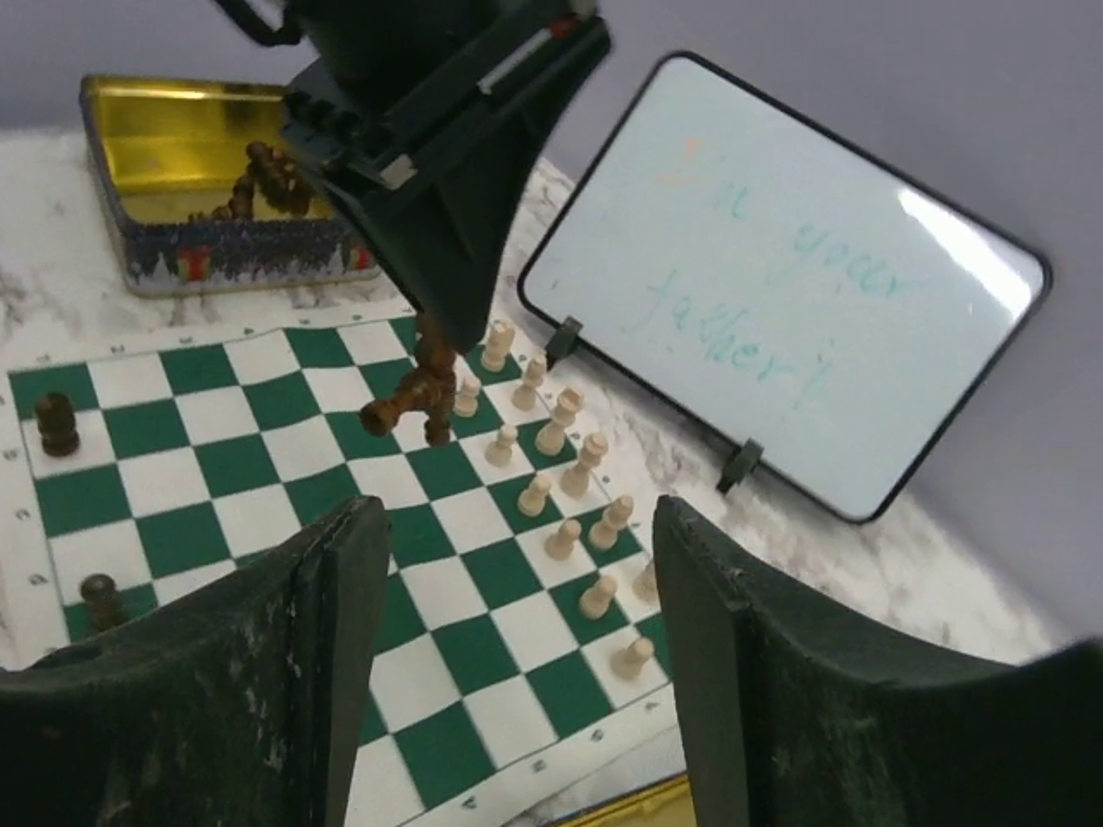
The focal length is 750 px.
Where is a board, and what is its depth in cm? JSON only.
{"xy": [816, 300], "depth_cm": 49.9}
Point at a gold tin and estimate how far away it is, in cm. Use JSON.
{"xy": [171, 128], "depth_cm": 55.5}
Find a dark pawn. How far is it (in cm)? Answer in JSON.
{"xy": [54, 405], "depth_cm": 35.7}
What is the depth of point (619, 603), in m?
0.426
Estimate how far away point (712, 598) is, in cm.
9.3
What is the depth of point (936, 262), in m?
0.480
